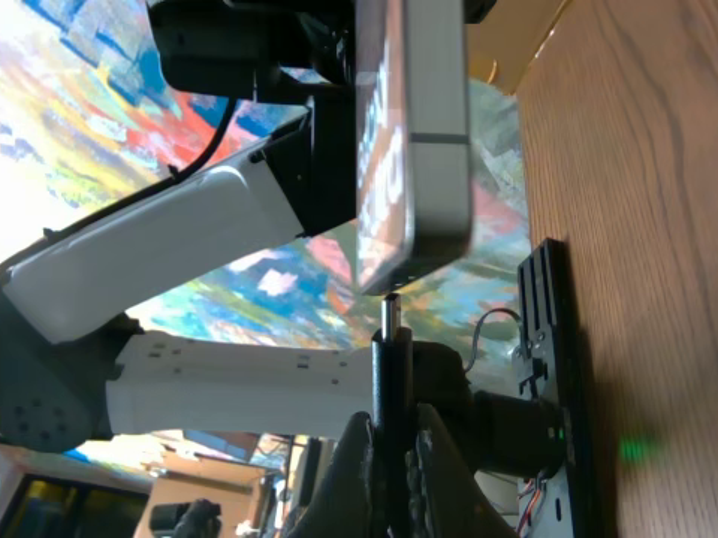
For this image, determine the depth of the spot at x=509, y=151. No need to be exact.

0.85 m.

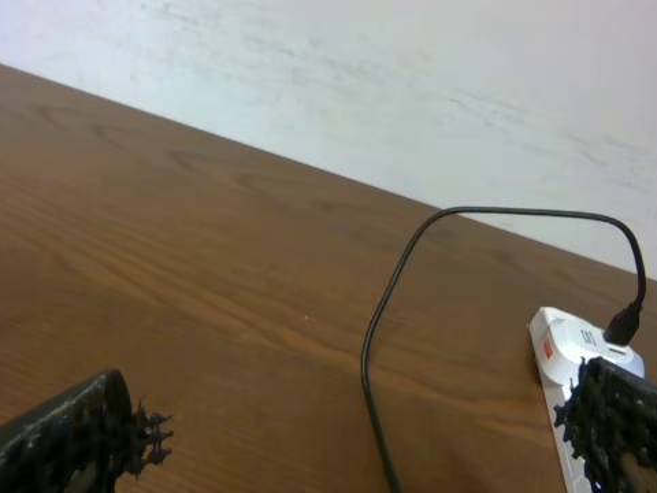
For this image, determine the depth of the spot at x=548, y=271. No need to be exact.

0.51 m.

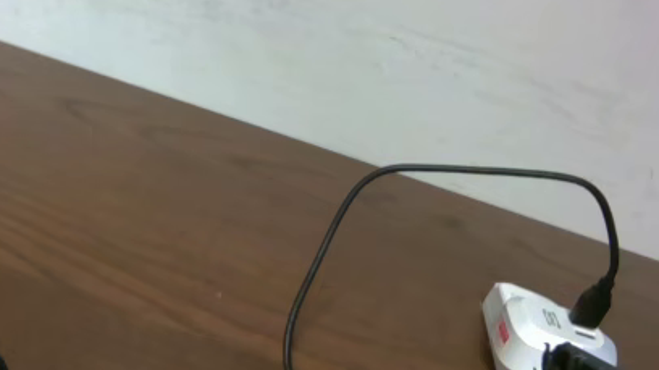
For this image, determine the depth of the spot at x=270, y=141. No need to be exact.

0.59 m.

